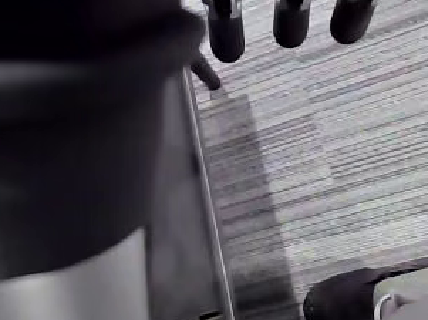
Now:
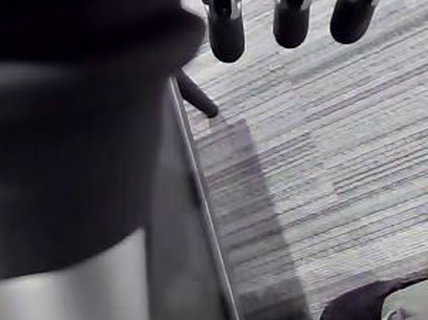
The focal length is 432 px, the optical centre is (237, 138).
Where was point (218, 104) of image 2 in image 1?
[221, 77]
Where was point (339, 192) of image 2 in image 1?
[335, 177]
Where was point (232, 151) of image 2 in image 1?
[231, 125]
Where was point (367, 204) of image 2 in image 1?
[363, 190]
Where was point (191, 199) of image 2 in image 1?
[189, 171]
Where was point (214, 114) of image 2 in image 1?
[216, 87]
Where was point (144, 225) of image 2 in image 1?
on the gripper
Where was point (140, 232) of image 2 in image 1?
on the gripper
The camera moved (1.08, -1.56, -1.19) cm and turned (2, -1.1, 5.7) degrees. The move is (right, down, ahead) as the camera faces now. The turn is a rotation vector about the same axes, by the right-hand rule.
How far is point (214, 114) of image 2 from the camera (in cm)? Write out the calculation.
In image 1: (216, 87)
Lens distortion: small
Without the rotation = (216, 87) rotated by (-2, 1.1, -5.7) degrees = (220, 104)
Parallax in y = 104 - 114 = -10 px
Pixels from centre = 104 - 138 = -34 px
Depth = (focal length · move down - pixels from centre · move ahead) / parallax = (432 · (-1.56) - (-34) · (-1.19)) / (-10) = (-673.92 - 40.46) / (-10) = -714.38 / (-10) = 71.4 cm
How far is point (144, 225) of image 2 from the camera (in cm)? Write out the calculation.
In image 1: it moves with the camera, so can't triangulate
Estimated depth ≈ 9.4 cm
